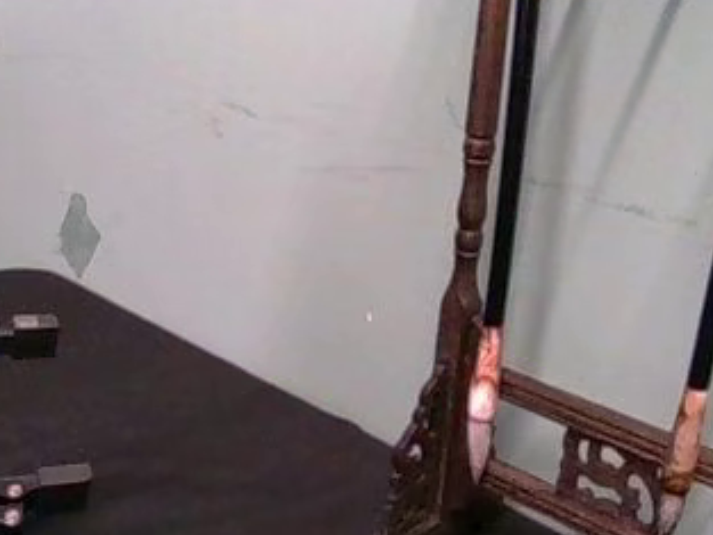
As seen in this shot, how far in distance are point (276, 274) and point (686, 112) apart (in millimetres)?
283

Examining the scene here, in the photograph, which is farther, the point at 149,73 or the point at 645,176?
the point at 149,73

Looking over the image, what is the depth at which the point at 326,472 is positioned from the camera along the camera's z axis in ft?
1.67

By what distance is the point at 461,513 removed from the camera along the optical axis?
443mm

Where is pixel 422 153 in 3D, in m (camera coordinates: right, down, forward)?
(0.034, -0.060, 0.483)

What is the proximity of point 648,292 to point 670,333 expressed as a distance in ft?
0.07

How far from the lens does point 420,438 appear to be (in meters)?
0.41

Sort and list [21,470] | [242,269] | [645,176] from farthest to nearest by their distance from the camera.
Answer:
[242,269] → [21,470] → [645,176]

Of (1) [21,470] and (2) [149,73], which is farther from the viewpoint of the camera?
(2) [149,73]

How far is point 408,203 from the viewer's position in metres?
0.50

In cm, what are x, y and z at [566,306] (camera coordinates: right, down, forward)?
(9.9, 1.9, 44.3)

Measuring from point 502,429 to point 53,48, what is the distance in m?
0.49

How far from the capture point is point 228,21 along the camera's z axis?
0.56 m

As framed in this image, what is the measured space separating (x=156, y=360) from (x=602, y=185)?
1.142 ft

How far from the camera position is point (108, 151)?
69.8 centimetres

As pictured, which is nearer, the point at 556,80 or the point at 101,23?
the point at 556,80

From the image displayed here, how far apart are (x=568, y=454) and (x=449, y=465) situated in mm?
59

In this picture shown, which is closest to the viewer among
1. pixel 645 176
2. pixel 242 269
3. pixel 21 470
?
pixel 645 176

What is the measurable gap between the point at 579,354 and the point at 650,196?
0.09 metres

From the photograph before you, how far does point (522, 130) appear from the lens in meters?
0.35

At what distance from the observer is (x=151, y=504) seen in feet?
1.53

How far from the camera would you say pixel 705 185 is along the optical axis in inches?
15.17

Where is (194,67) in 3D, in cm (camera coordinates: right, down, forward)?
(-10.9, -13.5, 59.8)
